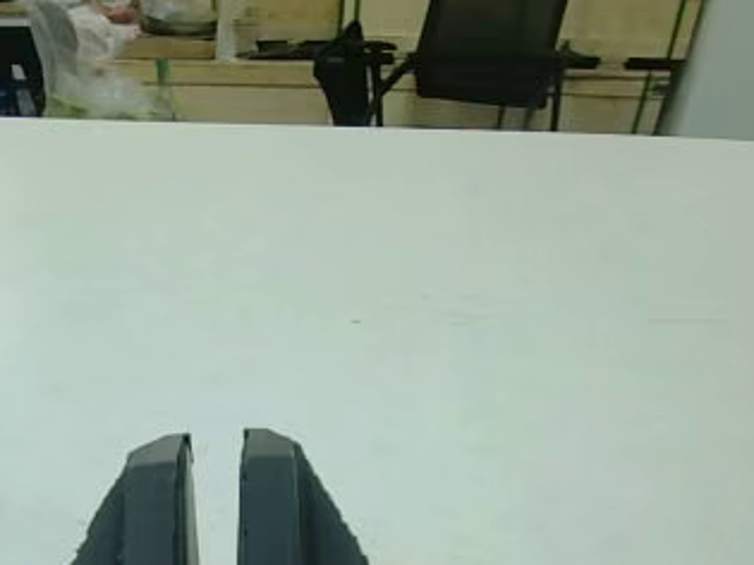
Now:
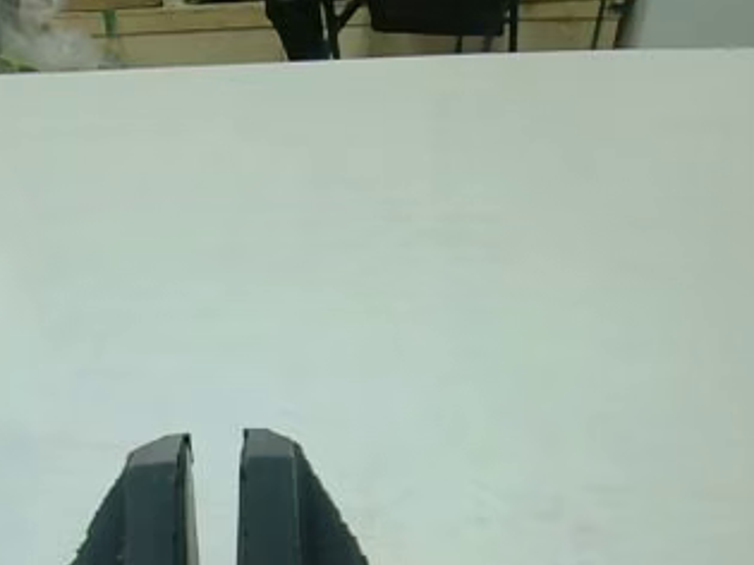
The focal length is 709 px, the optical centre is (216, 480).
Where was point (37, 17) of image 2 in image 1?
[92, 62]
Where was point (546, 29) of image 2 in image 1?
[590, 105]
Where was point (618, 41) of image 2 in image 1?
[660, 122]
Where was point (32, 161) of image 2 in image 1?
[65, 205]
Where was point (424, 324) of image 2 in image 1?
[441, 406]
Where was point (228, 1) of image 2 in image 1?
[278, 58]
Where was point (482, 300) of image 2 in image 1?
[503, 385]
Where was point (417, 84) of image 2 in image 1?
[455, 156]
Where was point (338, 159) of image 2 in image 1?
[369, 225]
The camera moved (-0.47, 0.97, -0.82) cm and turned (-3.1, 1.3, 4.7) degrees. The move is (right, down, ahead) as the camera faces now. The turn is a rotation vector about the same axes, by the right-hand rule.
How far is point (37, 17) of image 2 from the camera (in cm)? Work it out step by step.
Match in image 1: (92, 62)
Lens distortion: small
With the camera's turn undone = (92, 62) rotated by (3.1, -1.3, -4.7) degrees = (34, 19)
Parallax in x = 34 - 37 = -3 px, too small to triangulate
Estimated depth: about 243.6 cm
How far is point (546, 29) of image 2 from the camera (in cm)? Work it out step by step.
Match in image 1: (590, 105)
Lens distortion: small
With the camera's turn undone = (590, 105) rotated by (3.1, -1.3, -4.7) degrees = (547, 29)
Parallax in x = 547 - 546 = 1 px, too small to triangulate
Estimated depth: about 231.1 cm
